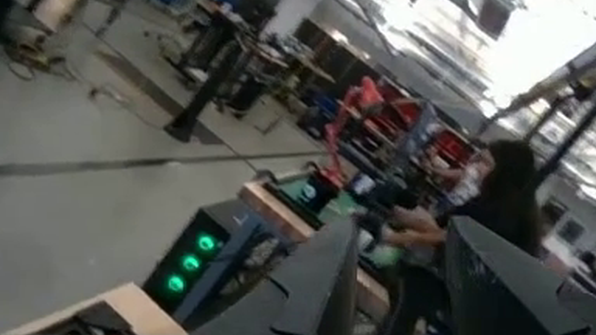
- Determine whether the point at column 142, row 137 or the point at column 481, row 107 is closer to the camera. Use a full sentence.
- For the point at column 142, row 137 versus the point at column 481, row 107, closer to the camera is the point at column 142, row 137.
- In terms of distance to the camera, which is greater: the point at column 93, row 158 or the point at column 433, row 79? Use a full sentence.
- Out of the point at column 93, row 158 and the point at column 433, row 79, the one further from the camera is the point at column 433, row 79.
- Guess how far the point at column 381, row 234 is from the lens. Use feet. Use a full sentence.
- Relative to the camera, the point at column 381, row 234 sits at a depth of 5.4 ft.
- is the point at column 553, row 17 behind the point at column 64, row 177 depth-wise
- Yes
- The point at column 142, row 137 and the point at column 93, row 158: distance in feet? Use a full sentence.
- The direct distance between the point at column 142, row 137 and the point at column 93, row 158 works out to 2.7 ft.
